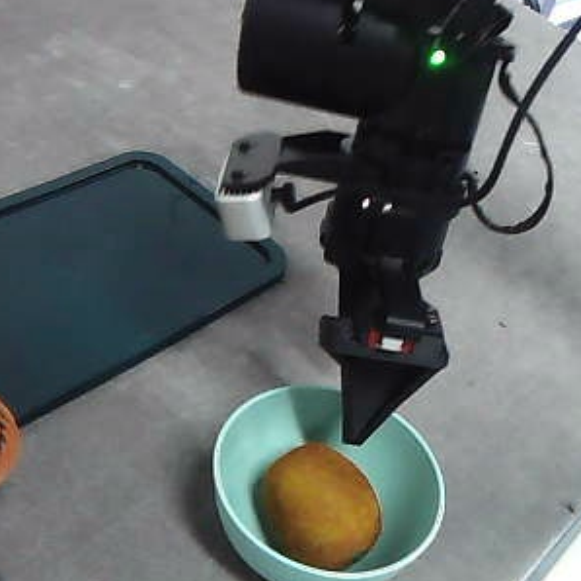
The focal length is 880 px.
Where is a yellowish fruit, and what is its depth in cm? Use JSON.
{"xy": [318, 505], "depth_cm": 44.4}
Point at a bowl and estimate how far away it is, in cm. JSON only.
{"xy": [234, 494], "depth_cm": 46.7}
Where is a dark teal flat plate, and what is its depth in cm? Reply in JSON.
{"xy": [71, 266], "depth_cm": 57.8}
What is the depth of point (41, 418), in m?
0.494
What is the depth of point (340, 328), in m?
0.444
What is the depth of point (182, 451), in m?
0.502
